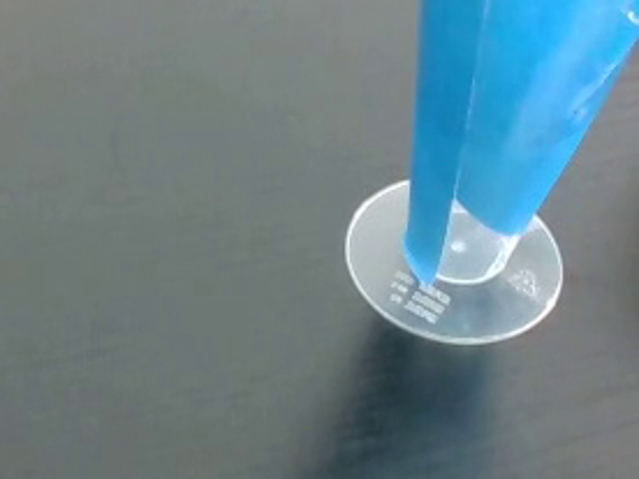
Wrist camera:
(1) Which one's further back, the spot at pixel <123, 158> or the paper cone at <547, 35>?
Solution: The spot at pixel <123, 158>
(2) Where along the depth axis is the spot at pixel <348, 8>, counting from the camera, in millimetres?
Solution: 415 mm
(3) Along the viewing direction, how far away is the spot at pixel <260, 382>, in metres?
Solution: 0.314 m
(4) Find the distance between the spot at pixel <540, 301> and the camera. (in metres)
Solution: 0.337 m
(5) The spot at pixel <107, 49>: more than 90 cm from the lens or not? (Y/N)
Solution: N
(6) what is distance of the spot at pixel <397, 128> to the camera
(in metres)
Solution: 0.381 m
